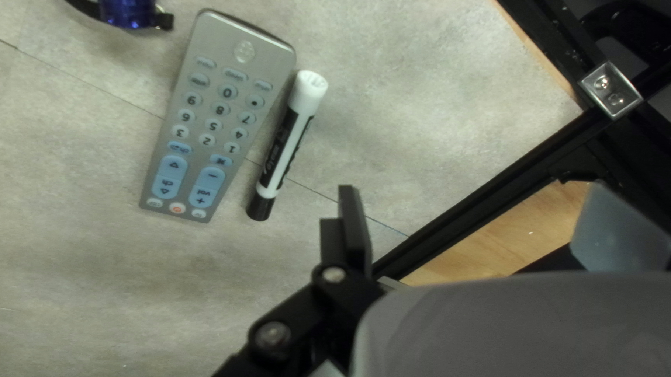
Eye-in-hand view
Input: What distance separates pixel 276,297 from the camera? A rough figure will do. Reply in plain English.
Output: About 41 cm from the camera.
Input: What distance separates pixel 330,7 from the camera? A rough figure will do. Reply in plain English.
Output: About 20 cm from the camera.
Input: What distance separates pixel 262,348 from the camera? A rough figure will do. Reply in plain English.
Output: About 9 cm from the camera.
Input: What distance separates pixel 21,210 from the camera? A rough figure will do. Reply in plain English.
Output: About 28 cm from the camera.
